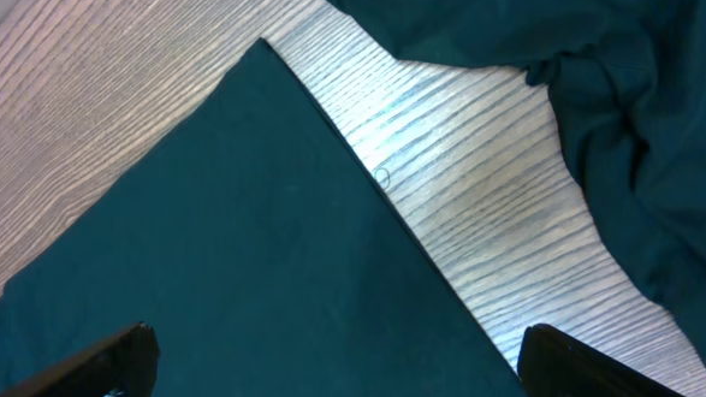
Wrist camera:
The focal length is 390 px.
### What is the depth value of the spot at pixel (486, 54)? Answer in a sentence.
Its depth is about 24.7 cm.

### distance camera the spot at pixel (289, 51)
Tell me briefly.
Estimated at 28.1 cm.

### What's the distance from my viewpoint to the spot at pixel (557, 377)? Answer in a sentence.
The spot at pixel (557, 377) sits about 8.1 cm away.

